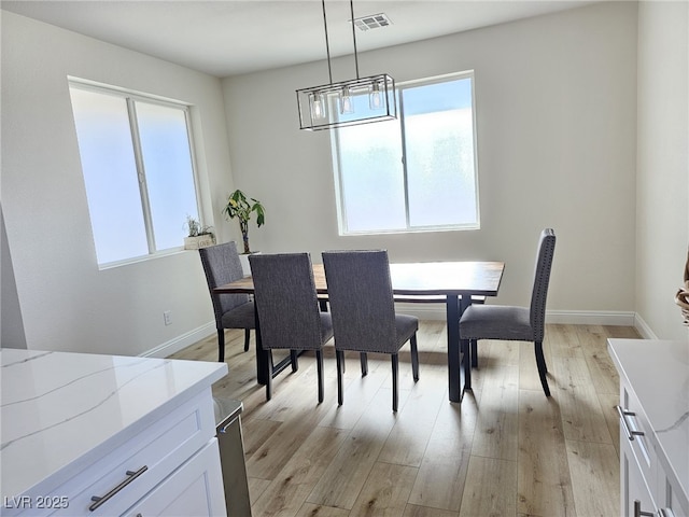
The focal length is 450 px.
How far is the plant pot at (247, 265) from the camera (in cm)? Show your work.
Edges: (251, 251), (251, 276)
Real span ≈ 24.4 cm
Span in pixels = 276 − 251 = 25 px
Distance from the camera = focal length × real span / span in pixels = 450 × 24.4 / 25 = 439.2 cm
